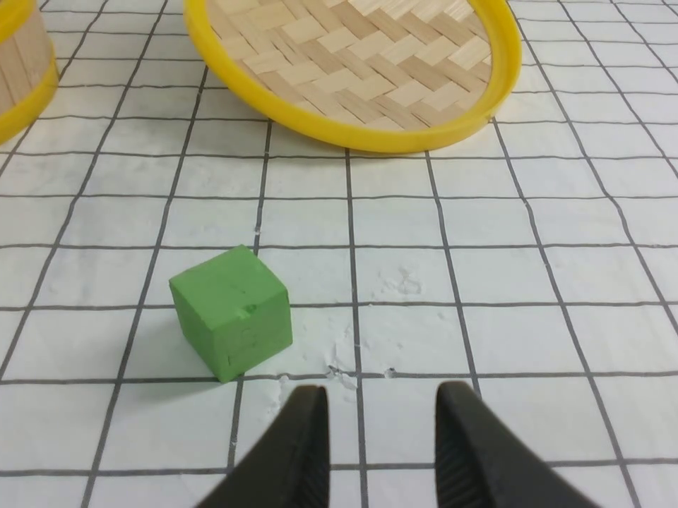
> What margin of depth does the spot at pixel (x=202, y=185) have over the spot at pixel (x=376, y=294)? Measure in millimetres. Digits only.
61
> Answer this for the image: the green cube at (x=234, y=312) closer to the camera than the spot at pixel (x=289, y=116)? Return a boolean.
true
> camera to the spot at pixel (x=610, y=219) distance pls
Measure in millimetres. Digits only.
343
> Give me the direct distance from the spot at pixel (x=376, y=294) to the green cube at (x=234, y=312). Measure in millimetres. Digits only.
81
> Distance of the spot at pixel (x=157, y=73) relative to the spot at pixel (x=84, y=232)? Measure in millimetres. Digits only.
174
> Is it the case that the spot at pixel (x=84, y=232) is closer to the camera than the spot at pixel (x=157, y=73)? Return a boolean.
true
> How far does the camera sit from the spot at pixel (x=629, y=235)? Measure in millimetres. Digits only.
333
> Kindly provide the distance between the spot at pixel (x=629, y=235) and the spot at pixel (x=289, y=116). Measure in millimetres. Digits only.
197
